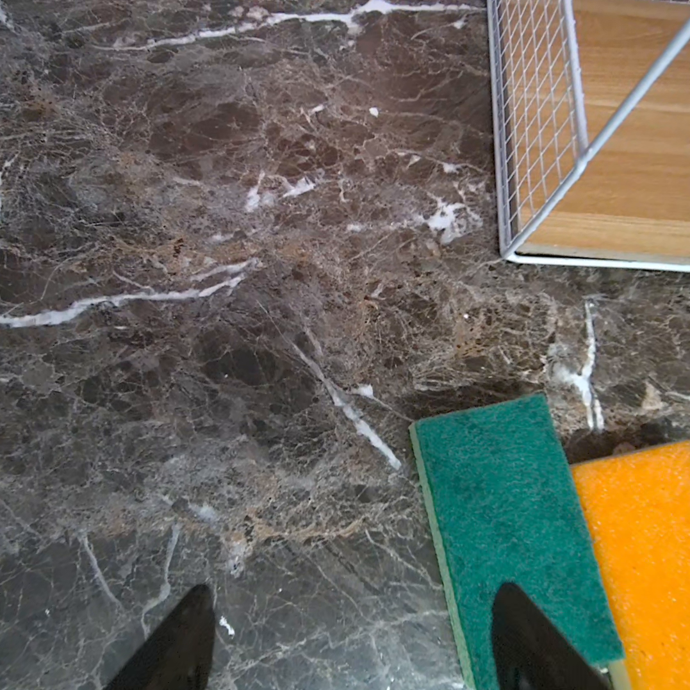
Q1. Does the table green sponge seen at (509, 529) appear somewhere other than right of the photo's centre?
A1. no

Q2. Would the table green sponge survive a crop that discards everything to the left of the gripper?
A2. yes

